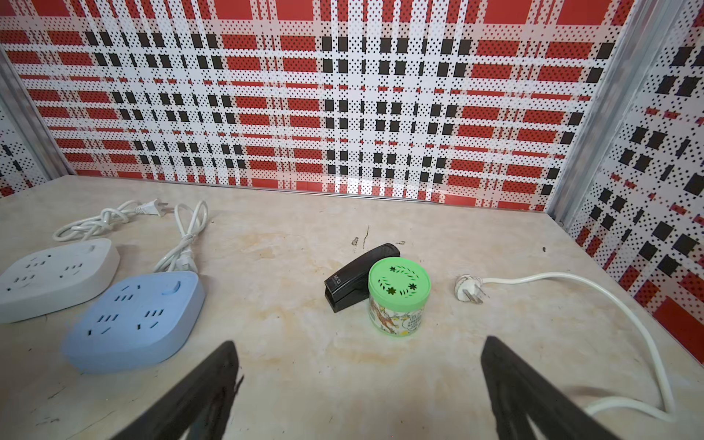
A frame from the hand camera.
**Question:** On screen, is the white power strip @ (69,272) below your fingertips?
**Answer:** Nope.

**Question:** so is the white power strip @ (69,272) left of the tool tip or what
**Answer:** yep

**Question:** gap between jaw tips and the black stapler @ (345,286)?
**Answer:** I'd put it at 19.4 cm.

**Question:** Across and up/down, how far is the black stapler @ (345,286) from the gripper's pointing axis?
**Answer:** To center the black stapler @ (345,286) on the tool axis, the gripper moves 0.9 cm to the left and 11.1 cm down.

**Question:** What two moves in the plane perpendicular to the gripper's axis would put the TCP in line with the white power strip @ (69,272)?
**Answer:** Move 34.4 cm to the left and 10.5 cm down.

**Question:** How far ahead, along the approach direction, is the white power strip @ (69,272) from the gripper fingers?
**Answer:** Around 17.8 cm to go.

